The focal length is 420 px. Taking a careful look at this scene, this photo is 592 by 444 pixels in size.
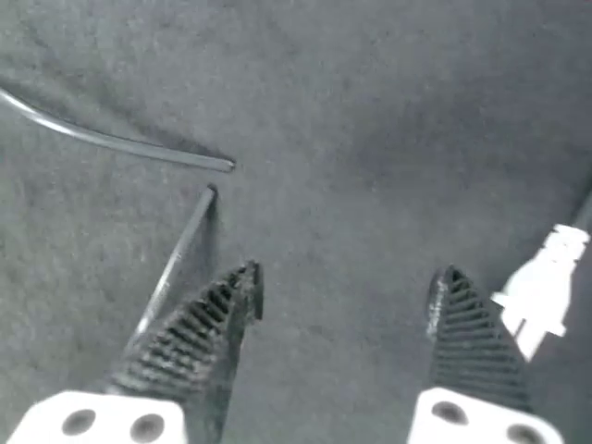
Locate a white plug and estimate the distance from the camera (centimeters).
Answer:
[545, 289], 15.7 centimeters

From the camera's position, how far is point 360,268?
171 millimetres

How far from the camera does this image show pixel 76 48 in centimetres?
15.9

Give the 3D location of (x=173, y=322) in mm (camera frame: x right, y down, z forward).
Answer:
(-27, 25, 97)

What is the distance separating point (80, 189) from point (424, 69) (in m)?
0.141

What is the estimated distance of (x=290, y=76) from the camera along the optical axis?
0.156 metres

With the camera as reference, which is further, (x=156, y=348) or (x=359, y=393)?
(x=359, y=393)

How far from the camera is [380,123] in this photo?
157mm

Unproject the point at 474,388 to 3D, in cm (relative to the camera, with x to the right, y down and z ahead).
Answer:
(3.6, 3.4, 8.3)

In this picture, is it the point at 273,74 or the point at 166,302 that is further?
the point at 166,302

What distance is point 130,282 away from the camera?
178mm

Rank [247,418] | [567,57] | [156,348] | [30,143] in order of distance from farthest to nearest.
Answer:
[247,418] > [30,143] > [567,57] > [156,348]

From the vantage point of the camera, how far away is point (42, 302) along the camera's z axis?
0.184 meters

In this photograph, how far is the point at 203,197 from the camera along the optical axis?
16.8cm

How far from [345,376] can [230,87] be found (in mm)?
129

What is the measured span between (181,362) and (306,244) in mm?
88

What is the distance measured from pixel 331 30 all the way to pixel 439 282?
9.5 cm

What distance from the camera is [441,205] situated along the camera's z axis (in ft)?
0.536
